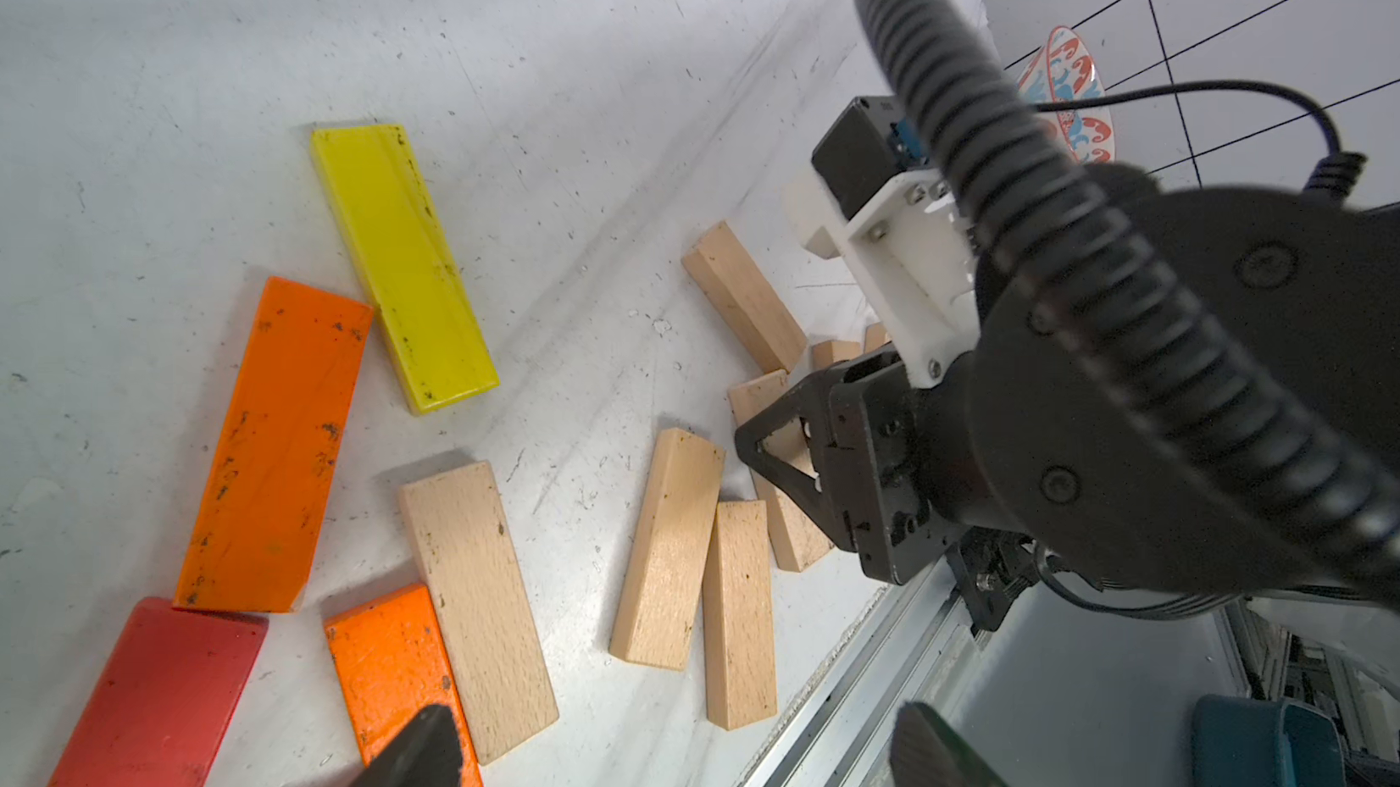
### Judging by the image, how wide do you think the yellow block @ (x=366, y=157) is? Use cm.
2.9

